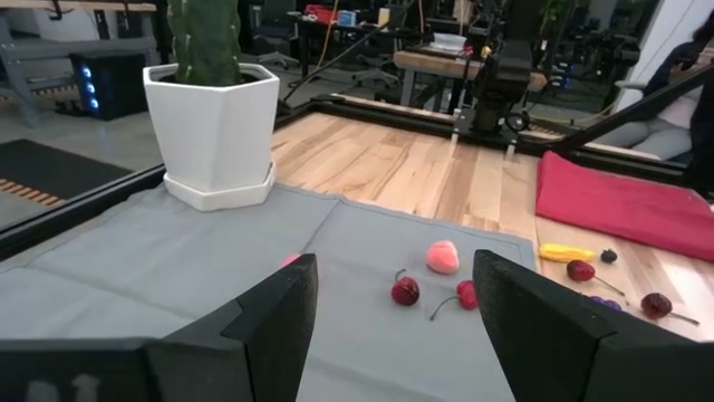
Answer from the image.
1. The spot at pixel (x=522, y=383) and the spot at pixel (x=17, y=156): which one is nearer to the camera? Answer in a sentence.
The nearer to the camera, of the spot at pixel (x=522, y=383) and the spot at pixel (x=17, y=156), is the spot at pixel (x=522, y=383).
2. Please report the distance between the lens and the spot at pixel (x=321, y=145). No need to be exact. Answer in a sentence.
The camera is separated from the spot at pixel (x=321, y=145) by 62cm.
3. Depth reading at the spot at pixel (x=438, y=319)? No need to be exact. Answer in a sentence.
The distance between the lens and the spot at pixel (x=438, y=319) is 30cm.
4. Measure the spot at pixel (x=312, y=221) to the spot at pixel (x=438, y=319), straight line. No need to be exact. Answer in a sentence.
As the crow flies, the spot at pixel (x=312, y=221) to the spot at pixel (x=438, y=319) is 18cm.
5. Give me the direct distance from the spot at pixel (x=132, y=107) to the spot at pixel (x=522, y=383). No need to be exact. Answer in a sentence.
The real-world distance between the spot at pixel (x=132, y=107) and the spot at pixel (x=522, y=383) is approximately 391cm.
